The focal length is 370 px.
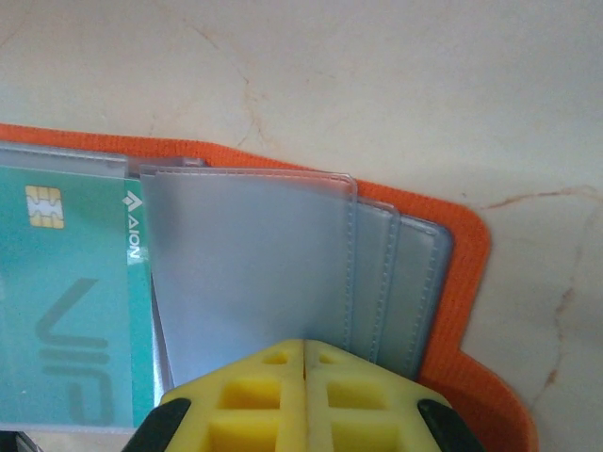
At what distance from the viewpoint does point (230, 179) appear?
8.9 cm

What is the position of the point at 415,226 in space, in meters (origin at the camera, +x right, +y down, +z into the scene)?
(0.023, 0.000, 0.074)

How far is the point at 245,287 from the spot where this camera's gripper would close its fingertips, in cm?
2.4

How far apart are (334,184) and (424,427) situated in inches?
1.87

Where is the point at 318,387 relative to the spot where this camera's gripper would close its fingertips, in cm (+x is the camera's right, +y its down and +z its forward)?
(0.2, -0.4, -2.6)

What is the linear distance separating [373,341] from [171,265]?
0.058 meters

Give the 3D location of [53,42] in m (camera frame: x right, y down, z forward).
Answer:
(-0.085, -0.064, 0.127)

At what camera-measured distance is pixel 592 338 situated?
63 millimetres

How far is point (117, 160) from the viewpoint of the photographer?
0.102 meters

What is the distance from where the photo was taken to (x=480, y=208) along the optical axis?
68 mm

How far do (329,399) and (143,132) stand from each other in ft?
0.302

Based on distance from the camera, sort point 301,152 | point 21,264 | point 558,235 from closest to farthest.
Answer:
point 558,235, point 301,152, point 21,264

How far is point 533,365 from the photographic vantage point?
0.070m

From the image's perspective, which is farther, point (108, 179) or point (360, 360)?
point (108, 179)

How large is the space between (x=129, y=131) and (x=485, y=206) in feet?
0.341

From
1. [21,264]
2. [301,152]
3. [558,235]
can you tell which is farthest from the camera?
[21,264]

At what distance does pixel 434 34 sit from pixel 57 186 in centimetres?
10.0

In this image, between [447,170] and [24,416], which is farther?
[24,416]

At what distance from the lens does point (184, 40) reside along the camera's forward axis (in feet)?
0.314

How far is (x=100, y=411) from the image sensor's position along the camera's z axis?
0.125 meters

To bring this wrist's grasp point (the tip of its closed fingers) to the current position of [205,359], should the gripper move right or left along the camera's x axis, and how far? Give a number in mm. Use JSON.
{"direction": "left", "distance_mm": 29}

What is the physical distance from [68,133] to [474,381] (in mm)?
148

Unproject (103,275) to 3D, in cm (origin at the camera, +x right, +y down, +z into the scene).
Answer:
(-5.9, 1.5, 11.0)

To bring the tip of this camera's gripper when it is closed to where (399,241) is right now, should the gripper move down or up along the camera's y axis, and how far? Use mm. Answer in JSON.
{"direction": "up", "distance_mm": 30}

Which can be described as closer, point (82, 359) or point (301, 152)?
point (301, 152)

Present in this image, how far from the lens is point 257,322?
9.8cm

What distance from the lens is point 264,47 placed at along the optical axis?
8.4cm
